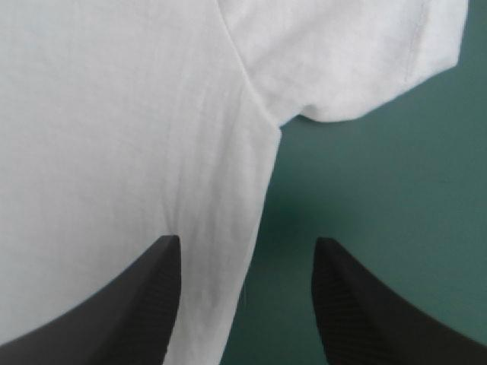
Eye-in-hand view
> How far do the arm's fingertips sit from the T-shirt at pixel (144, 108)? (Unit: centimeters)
The fingertips are 7.5 centimetres from the T-shirt.
